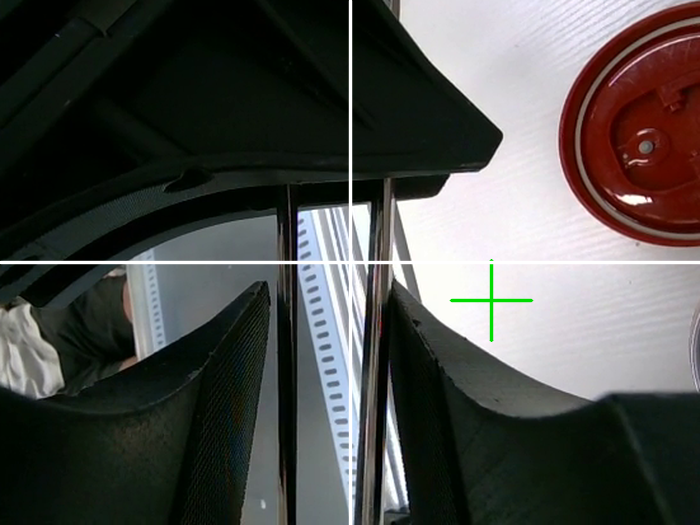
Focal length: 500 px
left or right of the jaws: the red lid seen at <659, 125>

right

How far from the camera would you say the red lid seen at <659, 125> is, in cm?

about 25.3 cm

